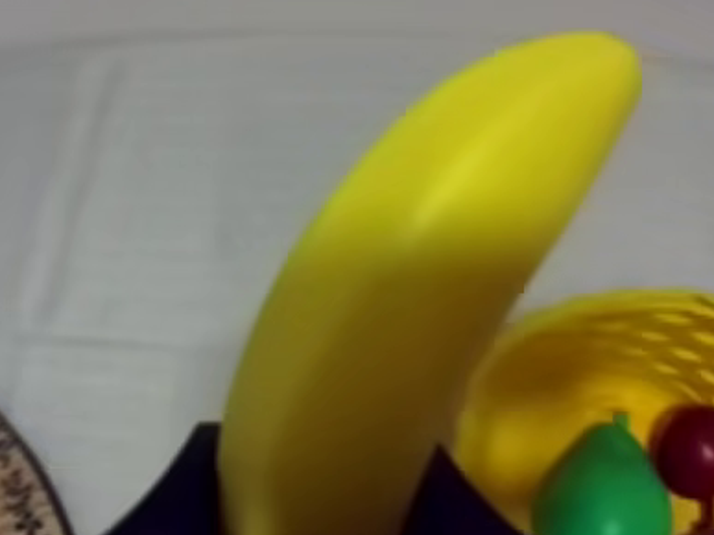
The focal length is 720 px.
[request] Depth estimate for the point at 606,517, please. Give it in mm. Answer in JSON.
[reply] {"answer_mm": 284}
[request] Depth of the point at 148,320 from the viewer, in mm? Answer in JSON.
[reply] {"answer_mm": 379}
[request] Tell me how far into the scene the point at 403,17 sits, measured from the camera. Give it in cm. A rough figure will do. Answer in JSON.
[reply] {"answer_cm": 42}
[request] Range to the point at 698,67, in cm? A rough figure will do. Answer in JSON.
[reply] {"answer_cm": 42}
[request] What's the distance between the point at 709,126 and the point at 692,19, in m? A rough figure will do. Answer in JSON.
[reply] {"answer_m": 0.07}
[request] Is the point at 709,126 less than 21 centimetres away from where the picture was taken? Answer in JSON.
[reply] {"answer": false}
